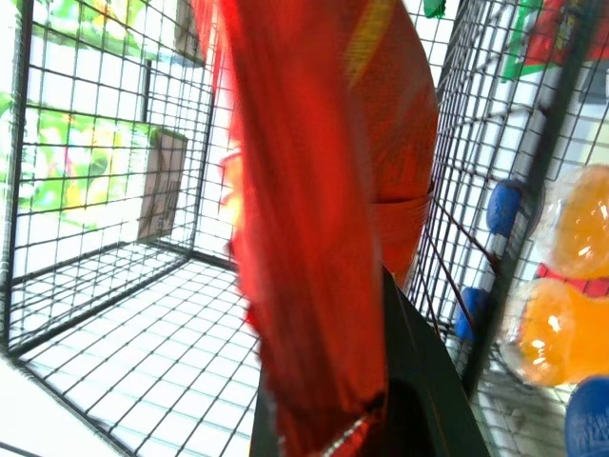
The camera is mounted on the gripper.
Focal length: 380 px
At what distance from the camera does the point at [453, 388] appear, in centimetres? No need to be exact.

The depth is 7 centimetres.

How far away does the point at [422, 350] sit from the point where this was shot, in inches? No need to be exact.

Estimated at 3 inches.

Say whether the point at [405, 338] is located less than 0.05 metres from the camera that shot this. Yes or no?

no

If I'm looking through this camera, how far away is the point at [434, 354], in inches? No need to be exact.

Somewhere near 3 inches.

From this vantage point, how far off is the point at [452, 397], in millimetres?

Approximately 65 millimetres.

